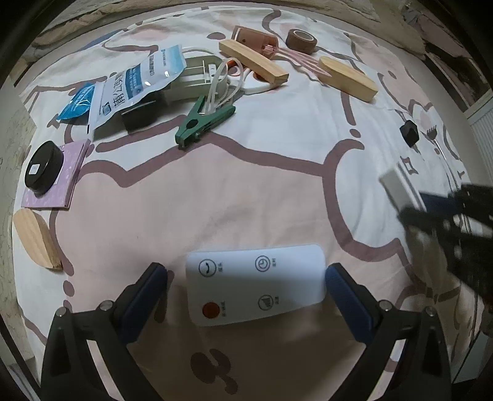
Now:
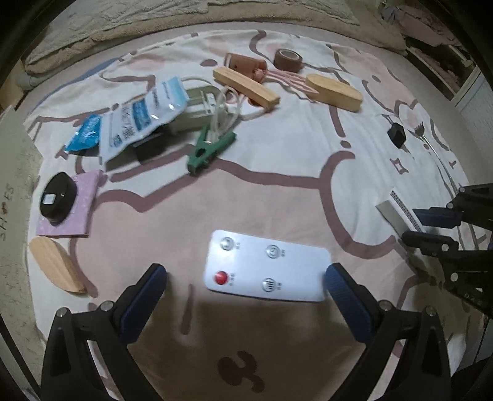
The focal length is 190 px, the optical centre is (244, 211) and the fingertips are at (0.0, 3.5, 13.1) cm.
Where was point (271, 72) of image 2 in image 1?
[282, 50]
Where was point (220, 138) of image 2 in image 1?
[216, 110]
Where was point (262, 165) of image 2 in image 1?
[260, 143]
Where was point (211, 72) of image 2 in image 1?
[218, 44]
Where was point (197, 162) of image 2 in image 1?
[187, 134]
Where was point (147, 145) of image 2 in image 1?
[137, 114]
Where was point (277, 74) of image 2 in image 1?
[288, 52]
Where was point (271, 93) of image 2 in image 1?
[279, 68]
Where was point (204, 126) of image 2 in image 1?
[201, 97]
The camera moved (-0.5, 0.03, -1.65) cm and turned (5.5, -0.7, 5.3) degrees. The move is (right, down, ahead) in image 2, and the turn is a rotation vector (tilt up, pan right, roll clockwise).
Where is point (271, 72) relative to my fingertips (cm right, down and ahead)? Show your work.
Match in image 1: (282, 50)
Lens distortion: too large to triangulate
Depth by eye ≈ 20.3 cm
Right of the camera ≈ 3.6 cm
Down from the camera ≈ -18.7 cm
From the fingertips = (right, down, depth) − fingertips = (3.6, -18.7, 20.3) − (0.0, 3.5, 13.1) = (3.6, -22.2, 7.2) cm
Between the fingers? no
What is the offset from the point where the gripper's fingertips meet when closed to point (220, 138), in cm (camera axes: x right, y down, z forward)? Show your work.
Match in image 1: (216, 110)
Lens distortion: too large to triangulate
Depth by eye ≈ 15.4 cm
Right of the camera ≈ -2.1 cm
Down from the camera ≈ -6.3 cm
From the fingertips = (right, down, depth) − fingertips = (-2.1, -6.3, 15.4) − (0.0, 3.5, 13.1) = (-2.1, -9.8, 2.3) cm
Between the fingers? no
